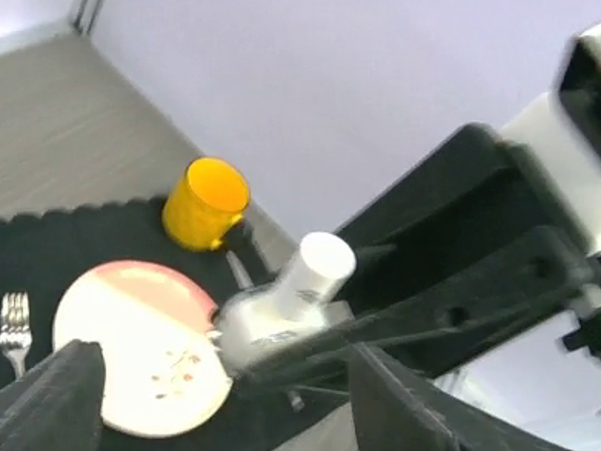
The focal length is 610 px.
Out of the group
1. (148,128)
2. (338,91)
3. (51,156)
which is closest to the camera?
(51,156)

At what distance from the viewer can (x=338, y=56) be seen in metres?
0.793

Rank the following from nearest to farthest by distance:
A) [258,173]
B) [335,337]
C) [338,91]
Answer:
[335,337]
[338,91]
[258,173]

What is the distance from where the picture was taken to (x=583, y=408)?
0.865 meters

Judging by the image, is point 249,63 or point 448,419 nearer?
point 448,419

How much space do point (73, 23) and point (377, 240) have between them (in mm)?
855

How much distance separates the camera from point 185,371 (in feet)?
2.135

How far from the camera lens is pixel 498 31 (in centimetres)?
70.0

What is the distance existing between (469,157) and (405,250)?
4.6 centimetres

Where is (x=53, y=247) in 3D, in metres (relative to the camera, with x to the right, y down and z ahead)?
(-0.280, 0.024, 0.659)

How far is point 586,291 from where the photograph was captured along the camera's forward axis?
21.5cm

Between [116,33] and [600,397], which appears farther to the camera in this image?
[116,33]

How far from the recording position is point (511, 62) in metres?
0.707

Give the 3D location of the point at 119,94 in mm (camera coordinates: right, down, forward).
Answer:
(-266, -191, 881)

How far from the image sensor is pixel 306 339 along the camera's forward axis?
215 mm

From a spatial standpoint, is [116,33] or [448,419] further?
[116,33]

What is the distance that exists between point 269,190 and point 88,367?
812mm

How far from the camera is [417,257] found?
9.98 inches

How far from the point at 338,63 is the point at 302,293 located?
0.644 metres

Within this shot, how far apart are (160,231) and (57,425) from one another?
2.202 feet

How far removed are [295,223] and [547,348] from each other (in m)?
0.395

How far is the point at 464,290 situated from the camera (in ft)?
0.714

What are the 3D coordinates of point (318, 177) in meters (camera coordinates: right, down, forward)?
(0.025, -0.067, 0.882)
